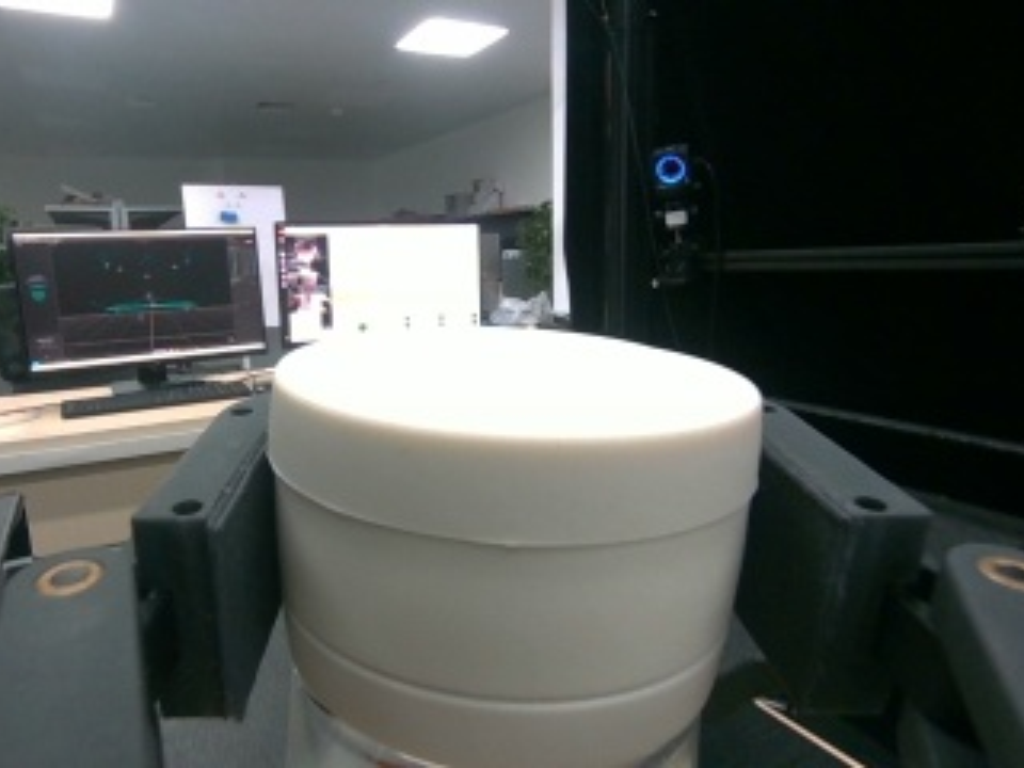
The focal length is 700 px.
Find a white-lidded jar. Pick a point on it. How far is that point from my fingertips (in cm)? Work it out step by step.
Where the fingertips would meet: at (499, 432), depth ≈ 11.4 cm
White-lidded jar: at (510, 513), depth ≈ 6.4 cm
Ahead = object depth − fingertip depth = 6.4 − 11.4 = -5.0 cm
Right of the fingertips ≈ -0.3 cm
Down from the fingertips ≈ 0.4 cm
Straight-line distance = √(ahead² + right² + down²) = √((-5.0)² + (-0.3)² + 0.4²) = 5.0 cm
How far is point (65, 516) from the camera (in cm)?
134.3
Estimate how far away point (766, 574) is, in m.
0.085
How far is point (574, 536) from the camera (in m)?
0.065
